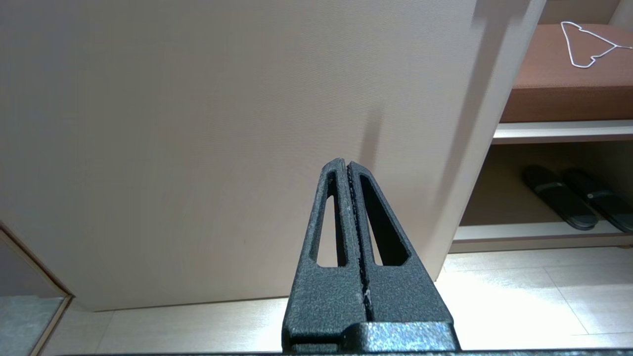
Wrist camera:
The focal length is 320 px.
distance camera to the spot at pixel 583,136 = 71.8 centimetres
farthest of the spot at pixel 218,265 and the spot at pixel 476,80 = the spot at pixel 218,265
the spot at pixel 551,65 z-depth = 76.1 centimetres
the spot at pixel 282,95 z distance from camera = 50.3 centimetres
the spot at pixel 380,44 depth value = 46.6 centimetres
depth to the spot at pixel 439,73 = 50.4 centimetres
